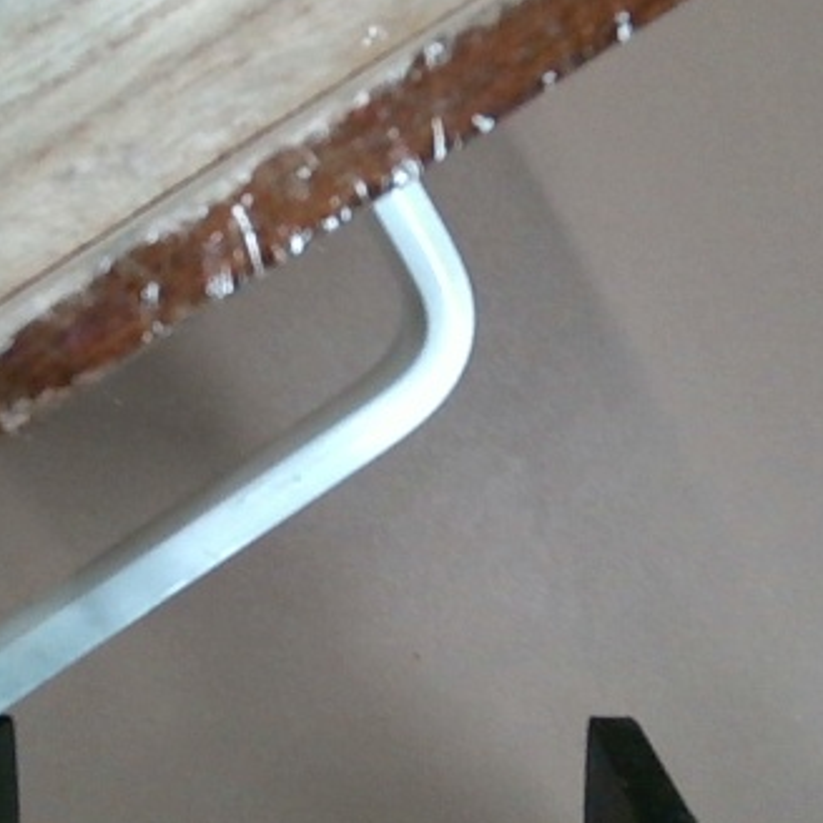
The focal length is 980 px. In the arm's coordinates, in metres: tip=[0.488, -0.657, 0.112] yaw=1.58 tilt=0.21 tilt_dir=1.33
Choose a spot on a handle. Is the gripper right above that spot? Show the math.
Handle: at (199, 520)
Where the gripper would land: (240, 566)
Error right in the picture ≈ -0.015 m
Error up in the picture ≈ 0.048 m
Picture right, in the arm's axes = (cos(yaw), sin(yaw)) = (cos(1.58), sin(1.58)) = (-0.009, 1.000)
Picture up, in the arm's axes = (-sin(yaw), cos(yaw)) = (-1.000, -0.009)
Move = error right × picture right + error up × picture up = -0.015 × (-0.009, 1.000) + 0.048 × (-1.000, -0.009) = (-0.048, -0.015) m
Goal = tip + move = (0.488, -0.657) + (-0.048, -0.015) = (0.440, -0.672) m
Distance to move = √((-0.048)² + (-0.015)²) = 0.050 m
Lined up (within 0.02 m)? 0.050 ≥ 0.02, so no
